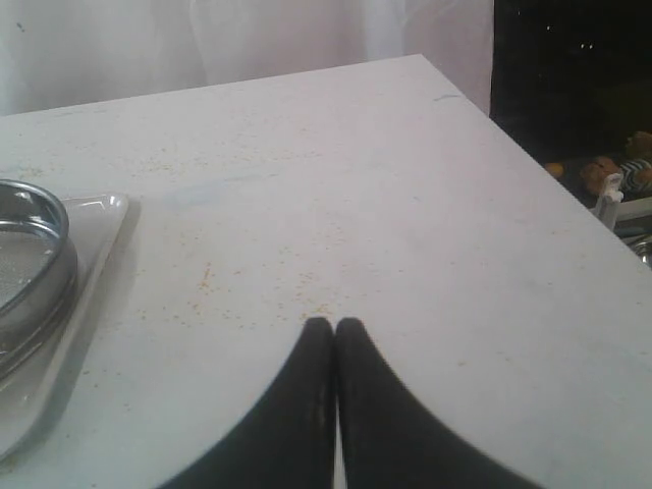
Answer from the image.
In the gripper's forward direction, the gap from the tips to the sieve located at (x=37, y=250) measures 27.0 cm.
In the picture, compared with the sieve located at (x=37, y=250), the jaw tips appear lower.
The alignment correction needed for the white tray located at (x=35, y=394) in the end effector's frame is 17.0 cm to the left and 12.4 cm down.
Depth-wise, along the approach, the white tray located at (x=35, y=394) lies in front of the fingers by 14.5 cm.
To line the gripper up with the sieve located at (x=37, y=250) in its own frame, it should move 22.6 cm to the left and 8.5 cm down.
